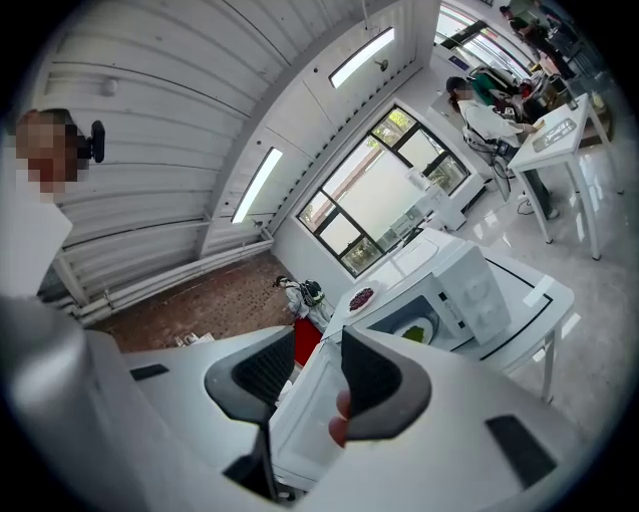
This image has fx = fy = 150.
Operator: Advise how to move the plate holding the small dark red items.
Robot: keep it level to avoid spilling
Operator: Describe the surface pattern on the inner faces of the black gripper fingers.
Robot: fine parallel ridges
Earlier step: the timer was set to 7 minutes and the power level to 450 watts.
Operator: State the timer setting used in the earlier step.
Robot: 7 minutes
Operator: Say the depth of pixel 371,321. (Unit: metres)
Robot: 0.35
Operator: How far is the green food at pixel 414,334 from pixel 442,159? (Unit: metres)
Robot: 3.78
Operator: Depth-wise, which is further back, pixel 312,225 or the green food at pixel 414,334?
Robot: pixel 312,225
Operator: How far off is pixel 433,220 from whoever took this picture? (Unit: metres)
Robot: 2.27
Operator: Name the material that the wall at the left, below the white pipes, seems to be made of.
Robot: brick
